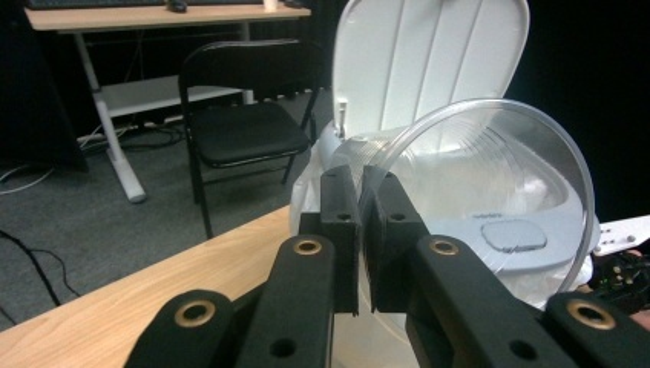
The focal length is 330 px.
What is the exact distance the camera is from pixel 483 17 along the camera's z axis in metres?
0.267

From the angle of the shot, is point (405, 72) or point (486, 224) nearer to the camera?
point (486, 224)

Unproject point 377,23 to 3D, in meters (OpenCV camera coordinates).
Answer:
(0.040, -0.123, 0.253)

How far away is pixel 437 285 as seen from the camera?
0.062m

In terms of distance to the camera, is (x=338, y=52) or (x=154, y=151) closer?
(x=338, y=52)

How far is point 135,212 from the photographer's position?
140.7cm

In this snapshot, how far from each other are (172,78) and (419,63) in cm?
169.1

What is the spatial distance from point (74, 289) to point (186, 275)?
0.935m

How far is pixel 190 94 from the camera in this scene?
178.6cm

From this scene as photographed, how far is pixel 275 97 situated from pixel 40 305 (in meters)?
1.818

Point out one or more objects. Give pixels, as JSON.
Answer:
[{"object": "cup", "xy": [491, 177]}]

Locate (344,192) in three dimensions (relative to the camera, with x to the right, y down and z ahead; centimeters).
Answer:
(0.5, 0.2, 9.6)

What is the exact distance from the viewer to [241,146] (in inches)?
42.06

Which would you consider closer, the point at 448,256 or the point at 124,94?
the point at 448,256

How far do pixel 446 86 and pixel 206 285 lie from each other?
379 millimetres

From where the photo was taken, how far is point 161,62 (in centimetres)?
173.7

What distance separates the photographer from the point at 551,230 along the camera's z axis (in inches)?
7.89

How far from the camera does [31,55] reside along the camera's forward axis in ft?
3.662
